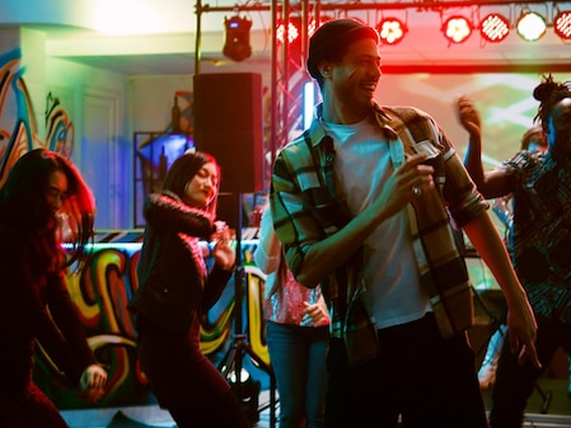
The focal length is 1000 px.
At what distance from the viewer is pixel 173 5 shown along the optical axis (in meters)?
12.6

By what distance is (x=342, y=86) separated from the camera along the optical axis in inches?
95.8

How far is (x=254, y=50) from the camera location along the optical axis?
42.4 ft

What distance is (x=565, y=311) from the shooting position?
3.86 meters

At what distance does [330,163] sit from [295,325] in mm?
1961

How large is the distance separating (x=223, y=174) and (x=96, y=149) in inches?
352

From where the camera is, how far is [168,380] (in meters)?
3.93

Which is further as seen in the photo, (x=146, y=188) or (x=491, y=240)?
(x=146, y=188)

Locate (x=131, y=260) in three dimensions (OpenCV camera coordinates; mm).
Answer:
(-969, 296, 6312)

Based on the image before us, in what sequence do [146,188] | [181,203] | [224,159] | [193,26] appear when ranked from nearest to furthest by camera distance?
[181,203], [224,159], [193,26], [146,188]

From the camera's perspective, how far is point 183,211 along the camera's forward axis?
4.20 meters

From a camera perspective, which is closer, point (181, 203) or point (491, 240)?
point (491, 240)

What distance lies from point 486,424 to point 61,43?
12054 millimetres

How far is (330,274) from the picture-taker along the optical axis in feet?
8.00

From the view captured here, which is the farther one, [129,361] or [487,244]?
[129,361]

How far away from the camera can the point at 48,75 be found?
1349 cm

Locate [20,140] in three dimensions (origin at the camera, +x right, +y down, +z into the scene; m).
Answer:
(-3.26, -0.91, 12.40)

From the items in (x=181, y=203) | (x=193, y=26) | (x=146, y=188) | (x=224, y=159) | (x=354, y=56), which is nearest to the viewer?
(x=354, y=56)

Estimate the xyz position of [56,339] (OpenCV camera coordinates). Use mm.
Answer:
(-730, 402, 3205)

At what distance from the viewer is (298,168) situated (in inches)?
96.9

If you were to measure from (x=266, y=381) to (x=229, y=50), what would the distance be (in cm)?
462

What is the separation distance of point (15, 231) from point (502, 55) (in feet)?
32.7

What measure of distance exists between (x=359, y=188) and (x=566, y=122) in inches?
72.3
